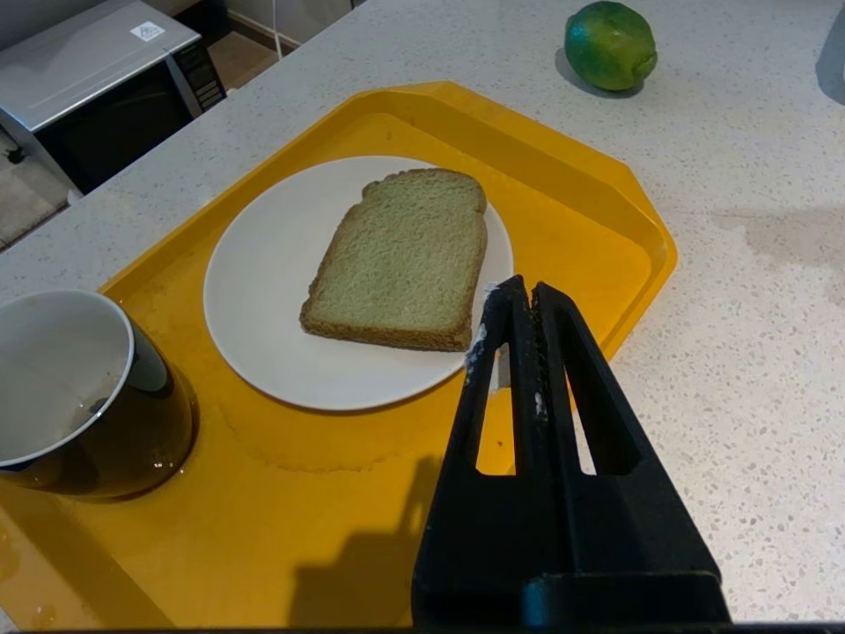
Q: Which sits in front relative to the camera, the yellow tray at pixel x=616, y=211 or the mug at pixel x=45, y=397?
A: the mug
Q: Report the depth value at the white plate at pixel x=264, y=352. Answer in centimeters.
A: 35.0cm
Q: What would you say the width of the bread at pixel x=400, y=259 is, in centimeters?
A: 10.0cm
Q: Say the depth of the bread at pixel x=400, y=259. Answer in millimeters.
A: 365mm
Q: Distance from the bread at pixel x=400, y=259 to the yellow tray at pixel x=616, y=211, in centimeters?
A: 15.9cm
